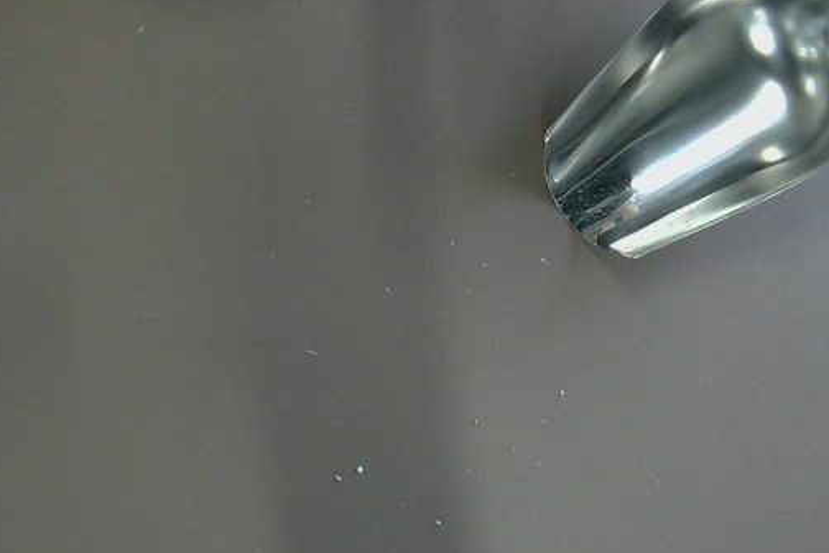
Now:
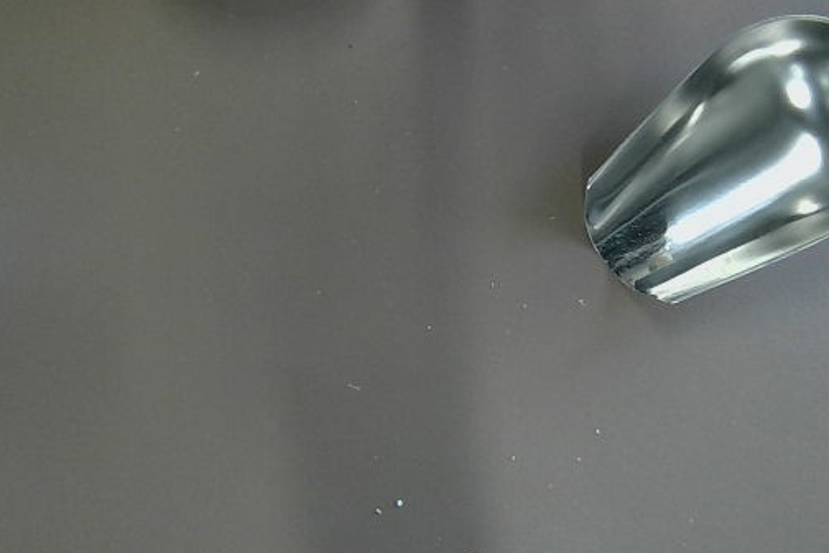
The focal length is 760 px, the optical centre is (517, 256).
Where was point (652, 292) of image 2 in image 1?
[615, 247]
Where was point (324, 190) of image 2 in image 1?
[275, 148]
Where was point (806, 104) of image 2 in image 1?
[770, 50]
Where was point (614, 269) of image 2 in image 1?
[575, 225]
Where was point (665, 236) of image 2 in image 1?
[629, 188]
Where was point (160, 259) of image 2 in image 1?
[106, 223]
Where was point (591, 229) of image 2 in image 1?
[551, 183]
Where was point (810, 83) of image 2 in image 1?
[773, 27]
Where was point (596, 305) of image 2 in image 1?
[558, 262]
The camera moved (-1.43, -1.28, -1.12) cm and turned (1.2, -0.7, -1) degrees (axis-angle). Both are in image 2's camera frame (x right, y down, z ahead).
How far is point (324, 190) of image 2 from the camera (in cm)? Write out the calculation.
Match in image 1: (275, 148)
Lens distortion: small
Corrected for the turn = (275, 148) rotated by (-1.2, 0.7, 1) degrees = (288, 160)
Shift in x = 288 − 324 = -36 px
Pixels from centre = 288 − 517 = -229 px
Depth = (focal length × move right − pixels from centre × move ahead) ÷ shift = (760 × (-1.43) − (-229) × (-1.12)) ÷ (-36) = (-1086.8 − 256.48) ÷ (-36) = -1343.28 ÷ (-36) = 37.3 cm
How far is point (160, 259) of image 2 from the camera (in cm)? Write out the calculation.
Match in image 1: (106, 223)
Lens distortion: small
Corrected for the turn = (106, 223) rotated by (-1.2, 0.7, 1) degrees = (119, 232)
Shift in x = 119 − 160 = -41 px
Pixels from centre = 119 − 517 = -398 px
Depth = (focal length × move right − pixels from centre × move ahead) ÷ shift = (760 × (-1.43) − (-398) × (-1.12)) ÷ (-41) = (-1086.8 − 445.76) ÷ (-41) = -1532.56 ÷ (-41) = 37.4 cm
